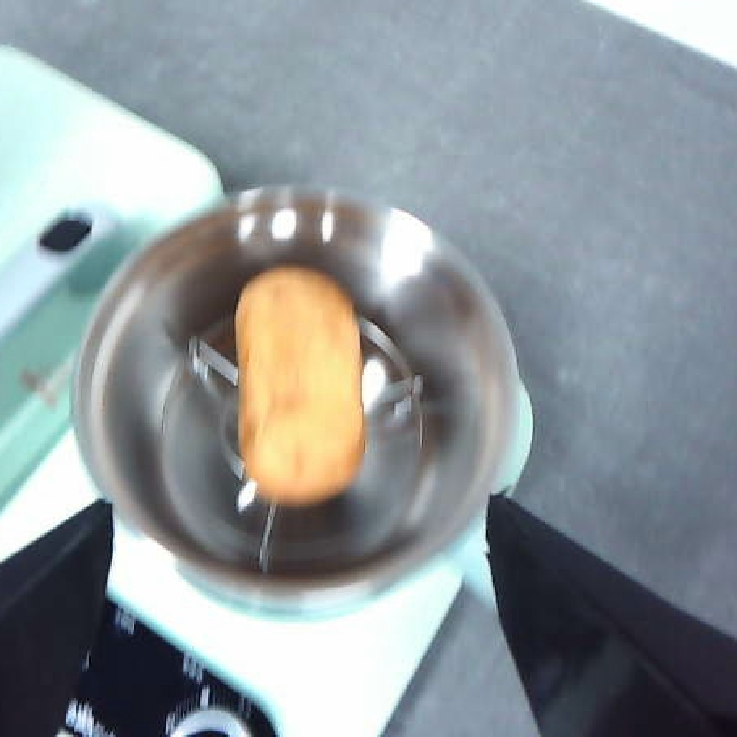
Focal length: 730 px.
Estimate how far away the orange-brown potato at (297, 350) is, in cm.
28.5
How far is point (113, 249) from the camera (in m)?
0.30
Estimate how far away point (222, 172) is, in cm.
46.1
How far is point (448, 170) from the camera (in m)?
0.47
